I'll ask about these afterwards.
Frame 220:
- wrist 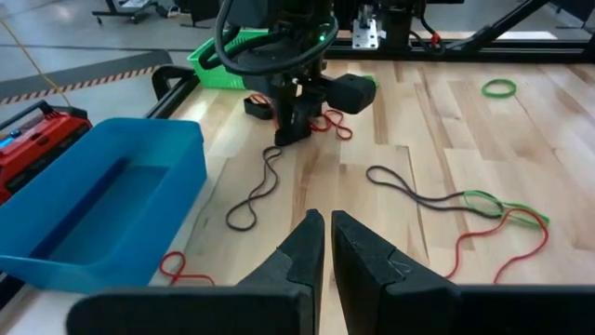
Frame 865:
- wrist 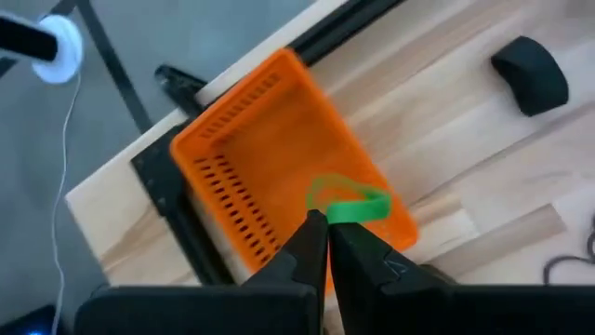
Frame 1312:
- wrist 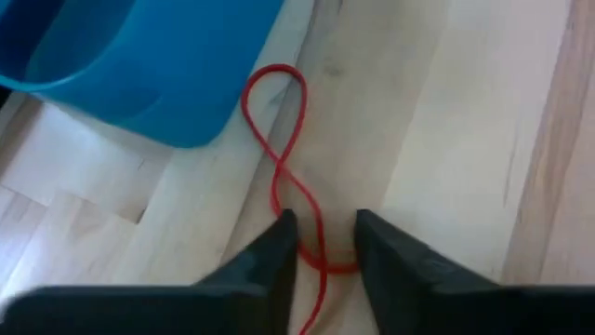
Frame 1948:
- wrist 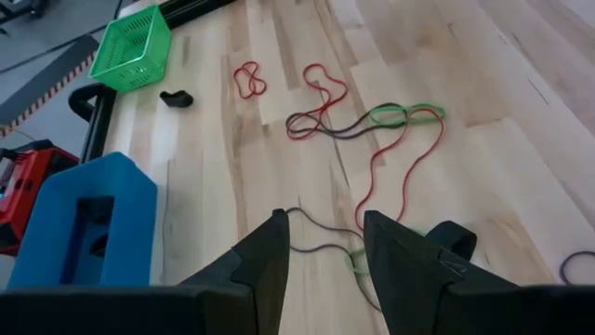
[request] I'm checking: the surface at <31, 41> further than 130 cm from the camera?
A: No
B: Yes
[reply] B
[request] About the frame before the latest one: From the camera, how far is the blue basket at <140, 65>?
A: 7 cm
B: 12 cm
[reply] A
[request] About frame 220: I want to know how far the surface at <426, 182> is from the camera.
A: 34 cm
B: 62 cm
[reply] A
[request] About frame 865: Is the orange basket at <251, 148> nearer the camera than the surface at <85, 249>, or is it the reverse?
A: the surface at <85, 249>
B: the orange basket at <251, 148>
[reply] B
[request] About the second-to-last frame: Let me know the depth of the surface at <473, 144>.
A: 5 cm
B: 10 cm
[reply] B
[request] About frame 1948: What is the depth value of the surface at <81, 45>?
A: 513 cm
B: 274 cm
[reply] B
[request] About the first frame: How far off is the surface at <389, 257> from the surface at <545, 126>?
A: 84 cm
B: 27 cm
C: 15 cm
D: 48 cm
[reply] D
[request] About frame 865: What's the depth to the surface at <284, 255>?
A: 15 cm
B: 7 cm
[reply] B
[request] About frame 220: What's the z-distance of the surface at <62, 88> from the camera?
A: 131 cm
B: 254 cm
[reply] B
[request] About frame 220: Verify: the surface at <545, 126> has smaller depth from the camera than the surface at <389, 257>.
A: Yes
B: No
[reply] B
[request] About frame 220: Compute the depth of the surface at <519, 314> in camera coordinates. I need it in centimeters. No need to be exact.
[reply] 4 cm
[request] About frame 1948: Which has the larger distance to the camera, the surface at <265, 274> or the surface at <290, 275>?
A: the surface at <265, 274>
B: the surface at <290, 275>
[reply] B
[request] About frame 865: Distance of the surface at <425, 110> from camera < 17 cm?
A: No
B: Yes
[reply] A
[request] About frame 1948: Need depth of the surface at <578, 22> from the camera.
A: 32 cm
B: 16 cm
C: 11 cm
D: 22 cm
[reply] A
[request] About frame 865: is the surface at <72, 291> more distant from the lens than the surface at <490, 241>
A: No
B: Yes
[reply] B
